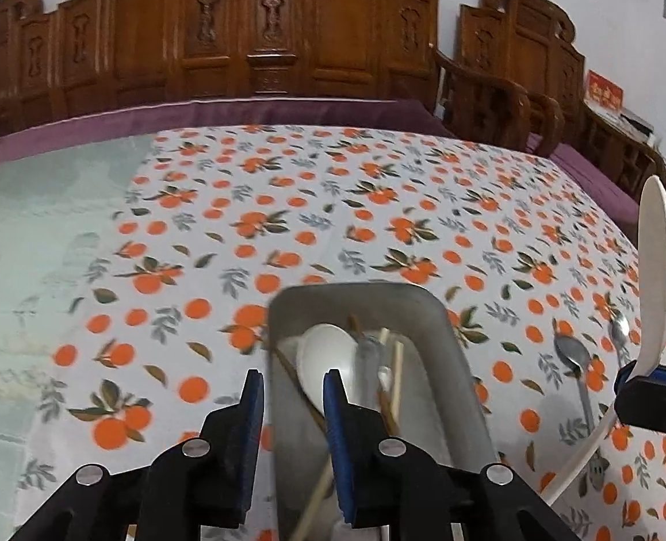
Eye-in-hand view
The camera is separated from point x=82, y=406 by 192 millimetres.
The z-distance from the camera to point x=449, y=269 is 351 millimetres.
Measured from the camera, point x=172, y=180 is 418 millimetres away.
The z-distance from the camera to point x=510, y=296 is 335 millimetres.
Ranking point x=543, y=384 and point x=399, y=188 by depth, the farther comes out as point x=399, y=188.
